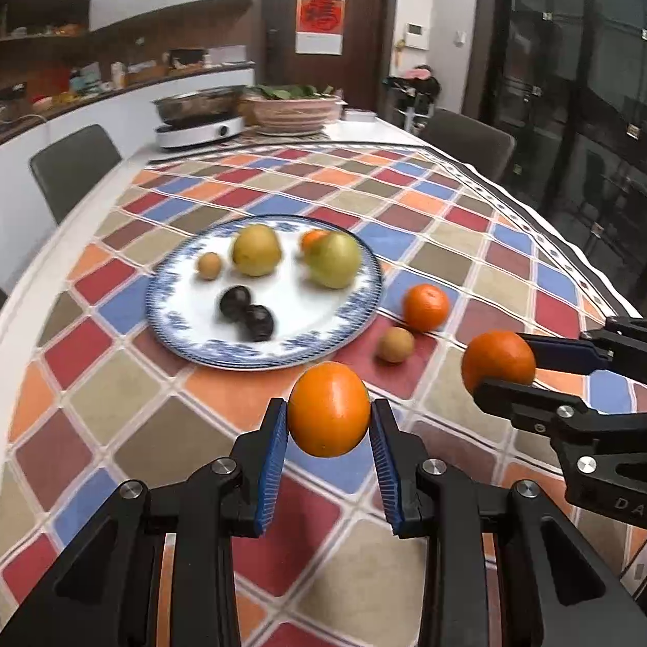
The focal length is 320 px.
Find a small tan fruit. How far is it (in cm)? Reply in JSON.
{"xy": [396, 346], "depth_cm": 22.1}
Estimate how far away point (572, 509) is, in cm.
14.7
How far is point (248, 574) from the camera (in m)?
0.13
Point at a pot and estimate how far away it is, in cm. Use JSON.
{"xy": [176, 109], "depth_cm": 59.3}
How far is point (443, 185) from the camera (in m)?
0.52
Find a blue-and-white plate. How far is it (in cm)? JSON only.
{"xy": [316, 320], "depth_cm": 25.6}
